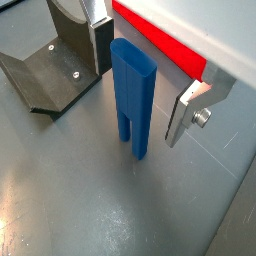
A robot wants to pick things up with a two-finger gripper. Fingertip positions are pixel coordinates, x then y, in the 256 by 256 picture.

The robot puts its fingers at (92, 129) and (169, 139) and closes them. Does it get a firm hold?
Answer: No

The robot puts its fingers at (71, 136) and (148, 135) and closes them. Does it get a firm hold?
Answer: No

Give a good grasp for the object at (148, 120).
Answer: [[103, 73], [166, 117]]

